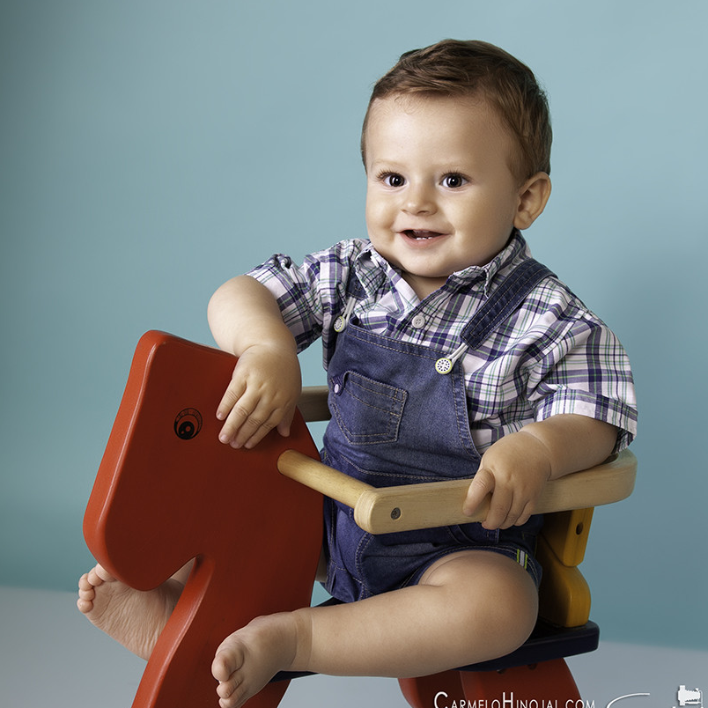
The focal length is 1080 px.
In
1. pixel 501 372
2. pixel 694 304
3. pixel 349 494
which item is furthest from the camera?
pixel 694 304

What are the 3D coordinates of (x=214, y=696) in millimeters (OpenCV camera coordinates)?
(-122, 299, 945)

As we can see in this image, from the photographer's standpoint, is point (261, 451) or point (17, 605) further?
point (17, 605)

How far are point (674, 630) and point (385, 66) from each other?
958 millimetres

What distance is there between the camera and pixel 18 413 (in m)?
1.93

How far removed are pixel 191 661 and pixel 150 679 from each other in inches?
1.5

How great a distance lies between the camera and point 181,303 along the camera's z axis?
6.05ft

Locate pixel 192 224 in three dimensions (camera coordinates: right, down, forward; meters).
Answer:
(-0.27, -0.22, 1.82)

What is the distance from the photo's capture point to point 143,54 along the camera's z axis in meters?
1.79

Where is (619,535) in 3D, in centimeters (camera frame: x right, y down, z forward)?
(41, 28, 166)

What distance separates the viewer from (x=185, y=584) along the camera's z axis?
3.41 feet

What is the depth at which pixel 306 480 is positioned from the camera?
36.5 inches

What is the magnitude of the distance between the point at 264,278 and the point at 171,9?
806mm

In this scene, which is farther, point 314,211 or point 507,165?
point 314,211

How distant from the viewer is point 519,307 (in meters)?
1.08

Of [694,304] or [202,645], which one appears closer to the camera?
[202,645]

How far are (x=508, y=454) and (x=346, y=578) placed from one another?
25 centimetres

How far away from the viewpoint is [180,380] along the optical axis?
35.2 inches

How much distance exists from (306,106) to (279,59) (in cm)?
9

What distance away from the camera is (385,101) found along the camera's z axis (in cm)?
108

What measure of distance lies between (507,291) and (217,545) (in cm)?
38

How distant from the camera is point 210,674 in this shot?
94cm

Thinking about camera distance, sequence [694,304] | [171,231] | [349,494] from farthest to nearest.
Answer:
[171,231]
[694,304]
[349,494]
